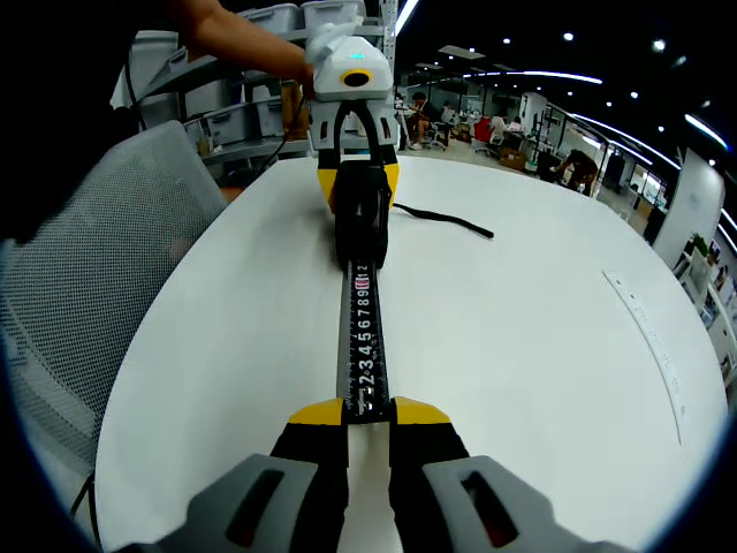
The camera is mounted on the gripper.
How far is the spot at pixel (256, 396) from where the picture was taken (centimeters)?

12.6

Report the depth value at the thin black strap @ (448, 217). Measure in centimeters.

29.1

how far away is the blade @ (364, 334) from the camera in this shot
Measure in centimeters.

14.9

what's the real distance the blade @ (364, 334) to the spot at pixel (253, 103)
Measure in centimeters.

143.8

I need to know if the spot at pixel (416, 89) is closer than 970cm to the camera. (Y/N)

Y

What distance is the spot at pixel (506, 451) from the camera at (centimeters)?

10.4

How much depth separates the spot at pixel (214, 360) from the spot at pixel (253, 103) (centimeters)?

79.3

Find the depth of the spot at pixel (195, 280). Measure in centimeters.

19.8

